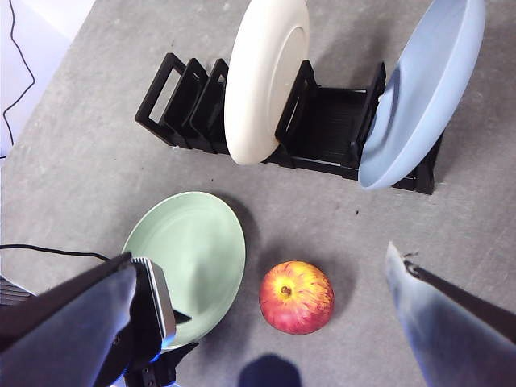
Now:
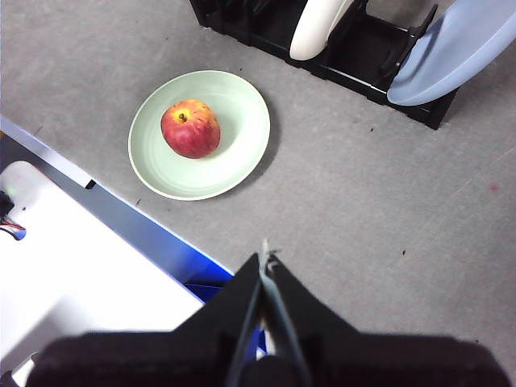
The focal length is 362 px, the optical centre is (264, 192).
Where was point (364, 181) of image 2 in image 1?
[362, 278]
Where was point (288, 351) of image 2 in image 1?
on the gripper
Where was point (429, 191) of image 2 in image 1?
[443, 275]
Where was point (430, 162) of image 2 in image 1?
[435, 236]
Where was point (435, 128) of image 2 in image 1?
[430, 193]
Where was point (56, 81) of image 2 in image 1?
[56, 238]
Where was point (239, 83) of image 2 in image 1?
[207, 199]
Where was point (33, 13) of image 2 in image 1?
[32, 176]
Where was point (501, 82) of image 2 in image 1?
[494, 114]
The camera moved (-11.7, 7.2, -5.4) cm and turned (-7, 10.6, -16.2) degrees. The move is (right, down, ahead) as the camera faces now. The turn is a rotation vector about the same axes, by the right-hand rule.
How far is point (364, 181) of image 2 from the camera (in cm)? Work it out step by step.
In image 1: (362, 278)
Lens distortion: small
Without the rotation = (362, 278) rotated by (7, -10.6, 16.2) degrees = (272, 245)
Parallax in x = 272 − 364 = -92 px
Pixels from centre = 272 − 264 = 8 px
Depth = (focal length × move right − pixels from centre × move ahead) / parallax = (362 × (-11.7) − 8 × (-5.4)) / (-92) = (-4235.4 − (-43.2)) / (-92) = -4192.2 / (-92) = 45.6 cm
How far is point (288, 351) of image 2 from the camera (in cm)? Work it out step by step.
In image 1: it moves with the camera, so can't triangulate
Estimated depth ≈ 8.3 cm
